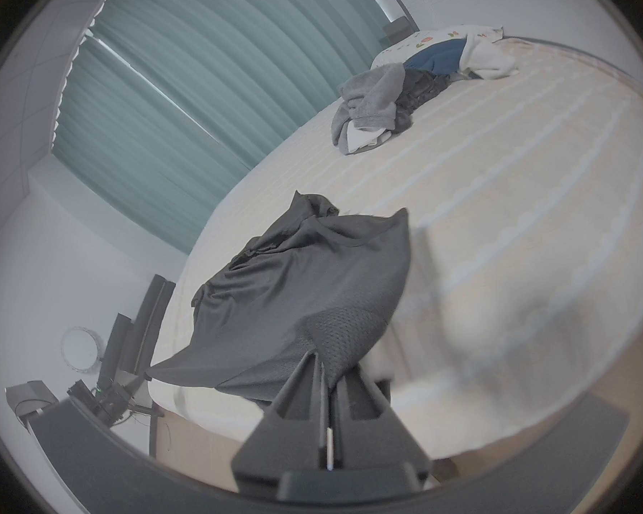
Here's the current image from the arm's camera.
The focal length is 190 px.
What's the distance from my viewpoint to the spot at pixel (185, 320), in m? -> 0.547 m.
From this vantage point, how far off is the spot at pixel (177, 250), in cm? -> 219.0 cm.
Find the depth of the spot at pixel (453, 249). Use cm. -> 16.3 cm.
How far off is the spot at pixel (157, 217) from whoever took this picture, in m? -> 1.780 m.
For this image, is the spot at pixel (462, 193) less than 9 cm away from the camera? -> No.
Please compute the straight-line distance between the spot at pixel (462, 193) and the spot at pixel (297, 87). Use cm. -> 155.0 cm.
